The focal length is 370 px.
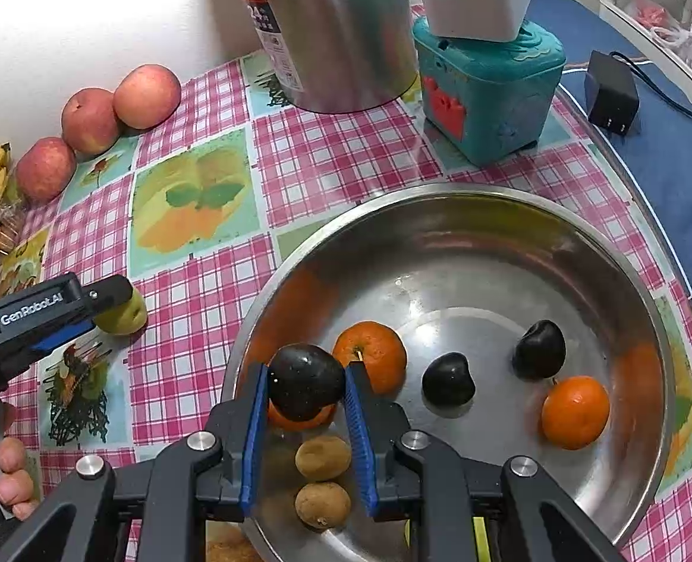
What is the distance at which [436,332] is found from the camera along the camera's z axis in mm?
194

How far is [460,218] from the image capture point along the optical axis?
19.4cm

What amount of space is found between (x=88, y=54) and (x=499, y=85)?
408mm

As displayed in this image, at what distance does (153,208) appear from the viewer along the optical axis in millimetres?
268

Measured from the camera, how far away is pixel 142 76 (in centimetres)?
27.8

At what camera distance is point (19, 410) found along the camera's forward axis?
22.0 centimetres

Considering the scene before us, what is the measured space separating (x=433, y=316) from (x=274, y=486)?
124 millimetres

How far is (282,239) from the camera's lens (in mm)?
235

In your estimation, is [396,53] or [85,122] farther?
[85,122]

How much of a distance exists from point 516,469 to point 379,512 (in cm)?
3.1

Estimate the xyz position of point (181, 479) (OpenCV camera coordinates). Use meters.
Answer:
(-0.031, 0.040, 0.059)

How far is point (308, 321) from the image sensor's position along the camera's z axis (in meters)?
0.198

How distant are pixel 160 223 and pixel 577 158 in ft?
1.067

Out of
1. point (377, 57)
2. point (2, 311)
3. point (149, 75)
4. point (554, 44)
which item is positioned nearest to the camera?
point (2, 311)

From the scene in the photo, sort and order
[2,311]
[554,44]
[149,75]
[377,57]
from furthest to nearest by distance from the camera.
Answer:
[149,75]
[377,57]
[554,44]
[2,311]

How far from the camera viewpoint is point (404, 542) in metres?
0.152

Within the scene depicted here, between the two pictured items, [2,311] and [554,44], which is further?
[554,44]

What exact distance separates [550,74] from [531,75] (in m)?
0.022

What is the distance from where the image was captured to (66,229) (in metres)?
0.287

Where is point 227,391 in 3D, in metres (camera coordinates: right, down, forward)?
(-0.058, 0.055, 0.168)

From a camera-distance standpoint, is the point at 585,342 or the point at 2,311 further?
the point at 585,342

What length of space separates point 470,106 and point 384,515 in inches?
7.97

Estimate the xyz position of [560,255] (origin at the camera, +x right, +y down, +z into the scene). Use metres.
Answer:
(0.120, -0.014, 0.178)
